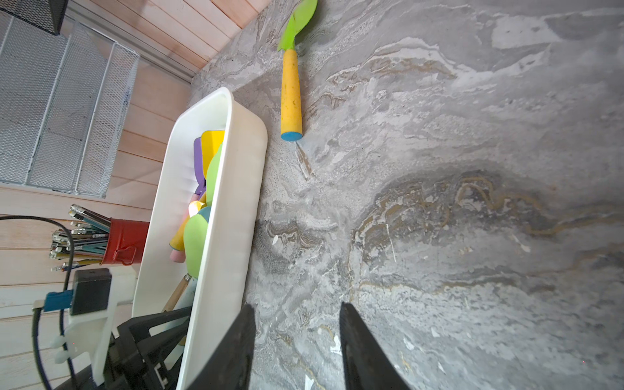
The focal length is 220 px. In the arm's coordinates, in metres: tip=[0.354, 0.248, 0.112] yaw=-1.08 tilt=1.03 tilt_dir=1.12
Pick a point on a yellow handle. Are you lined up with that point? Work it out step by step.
Yellow handle: pixel (291, 91)
Where the gripper would land, going straight down: (392, 296)
Error right in the image ≈ -0.079 m
Error up in the image ≈ 0.196 m
Image right, in the arm's axes = (cos(yaw), sin(yaw)) = (cos(-1.08), sin(-1.08)) = (0.471, -0.882)
Image up, in the arm's axes = (-sin(yaw), cos(yaw)) = (0.882, 0.471)
Move = error right × image right + error up × image up = -0.079 × (0.471, -0.882) + 0.196 × (0.882, 0.471) = (0.136, 0.162) m
New position = tip + move = (0.354, 0.248) + (0.136, 0.162) = (0.490, 0.410) m
Length of the move = √(0.136² + 0.162²) = 0.212 m
Lined up (within 0.02 m)? 0.212 ≥ 0.02, so no
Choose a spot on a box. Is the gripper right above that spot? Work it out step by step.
Box: pixel (229, 202)
Where the gripper would land, going straight down: (392, 296)
Error right in the image ≈ -0.147 m
Error up in the image ≈ 0.082 m
Image right, in the arm's axes = (cos(yaw), sin(yaw)) = (cos(-1.08), sin(-1.08)) = (0.471, -0.882)
Image up, in the arm's axes = (-sin(yaw), cos(yaw)) = (0.882, 0.471)
Move = error right × image right + error up × image up = -0.147 × (0.471, -0.882) + 0.082 × (0.882, 0.471) = (0.003, 0.168) m
New position = tip + move = (0.354, 0.248) + (0.003, 0.168) = (0.357, 0.416) m
Length of the move = √(0.003² + 0.168²) = 0.168 m
Lined up (within 0.02 m)? 0.168 ≥ 0.02, so no
